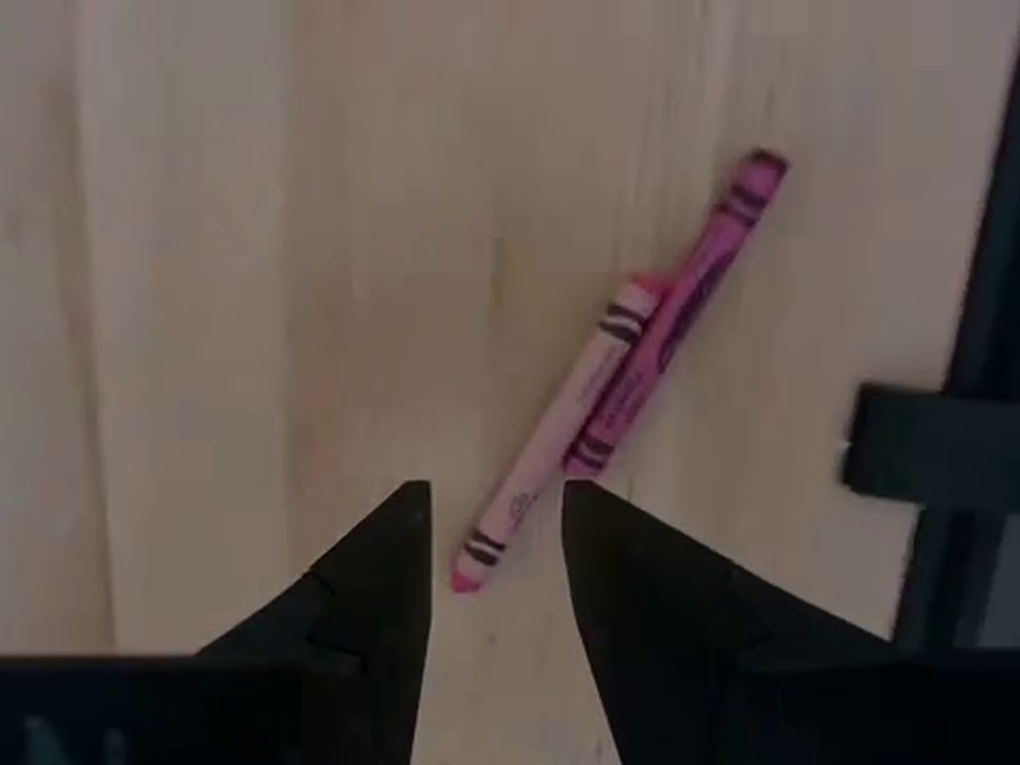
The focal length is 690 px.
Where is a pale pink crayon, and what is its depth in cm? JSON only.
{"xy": [623, 319], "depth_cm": 15.6}
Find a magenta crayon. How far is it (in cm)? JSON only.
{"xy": [757, 181], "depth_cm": 14.8}
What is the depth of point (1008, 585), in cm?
16.9
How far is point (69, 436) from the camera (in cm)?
17.3
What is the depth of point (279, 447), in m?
0.171
